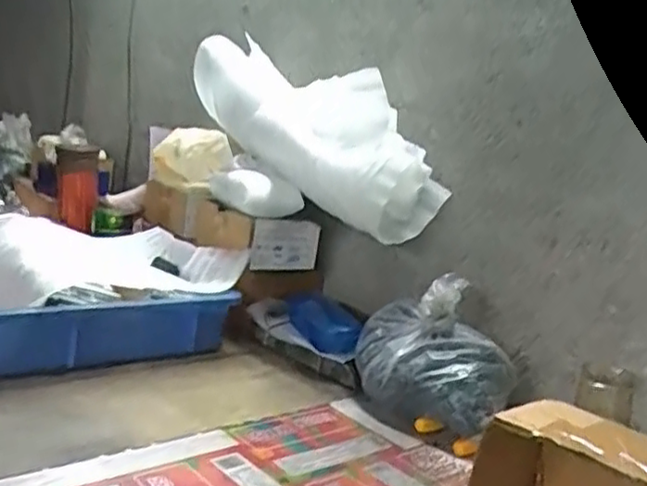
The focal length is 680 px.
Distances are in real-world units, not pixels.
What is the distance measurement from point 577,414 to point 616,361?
348 millimetres

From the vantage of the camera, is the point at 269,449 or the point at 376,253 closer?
the point at 269,449

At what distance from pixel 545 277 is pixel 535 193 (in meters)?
0.095

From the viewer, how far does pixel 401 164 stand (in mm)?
770

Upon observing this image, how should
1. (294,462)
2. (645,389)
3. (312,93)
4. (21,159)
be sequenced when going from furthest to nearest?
(21,159)
(312,93)
(645,389)
(294,462)

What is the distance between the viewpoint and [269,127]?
871 millimetres

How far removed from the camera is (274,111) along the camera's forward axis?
34.37 inches

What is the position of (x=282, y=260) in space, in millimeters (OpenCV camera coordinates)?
(-56, 23, 927)

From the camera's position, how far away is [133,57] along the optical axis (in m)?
1.377

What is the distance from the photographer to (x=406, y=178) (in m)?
0.774

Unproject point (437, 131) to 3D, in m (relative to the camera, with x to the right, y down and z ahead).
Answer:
(0.141, -0.138, 0.841)

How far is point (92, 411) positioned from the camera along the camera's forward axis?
655mm

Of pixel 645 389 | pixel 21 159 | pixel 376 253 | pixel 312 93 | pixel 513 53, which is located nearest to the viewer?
pixel 645 389

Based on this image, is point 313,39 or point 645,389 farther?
point 313,39

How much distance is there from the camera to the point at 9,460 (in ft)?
1.811

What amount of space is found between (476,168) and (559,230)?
0.416 ft

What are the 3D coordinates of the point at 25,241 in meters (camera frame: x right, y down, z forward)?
(-0.404, -0.002, 0.924)

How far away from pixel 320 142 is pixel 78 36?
0.845m

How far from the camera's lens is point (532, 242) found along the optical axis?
75.9 cm

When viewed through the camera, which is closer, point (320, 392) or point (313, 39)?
point (320, 392)

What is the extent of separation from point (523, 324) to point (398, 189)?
0.207 metres

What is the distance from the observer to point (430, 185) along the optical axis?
807mm

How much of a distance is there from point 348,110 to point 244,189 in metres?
0.167
